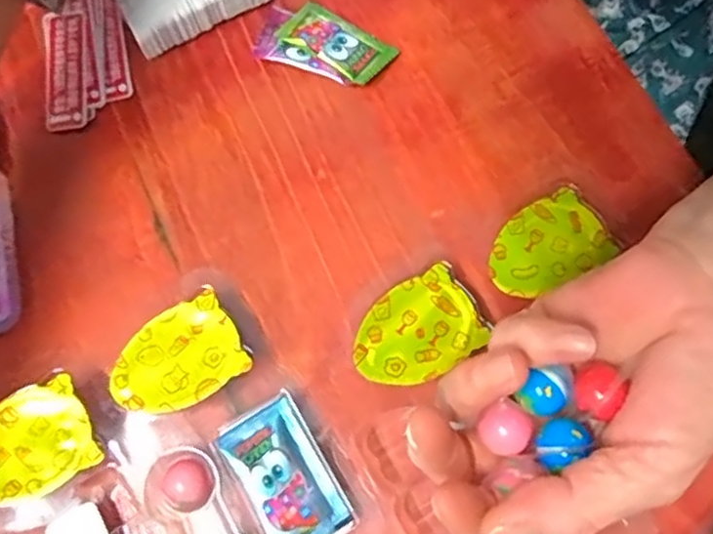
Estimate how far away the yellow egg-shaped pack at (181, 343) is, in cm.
27.2
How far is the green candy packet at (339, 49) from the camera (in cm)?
32.2
